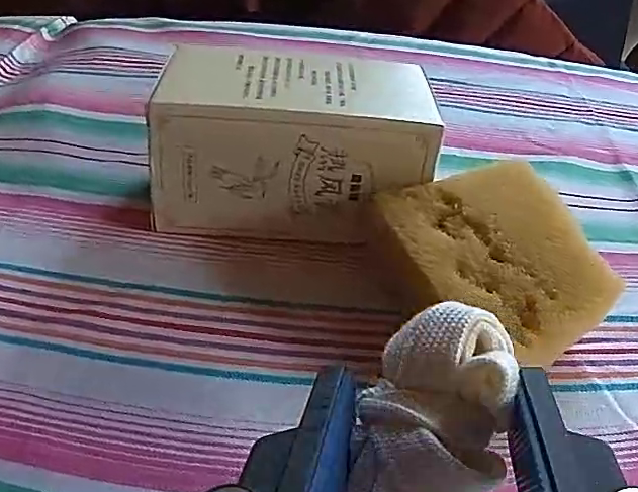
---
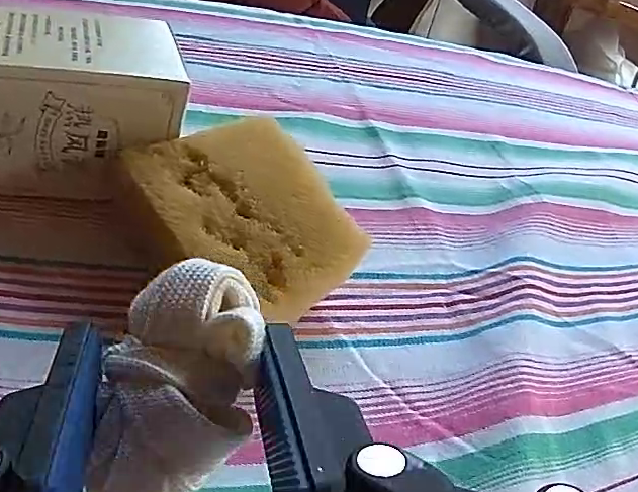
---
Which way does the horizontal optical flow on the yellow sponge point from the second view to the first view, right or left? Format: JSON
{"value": "right"}
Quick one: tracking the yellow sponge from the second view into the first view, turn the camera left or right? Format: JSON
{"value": "right"}
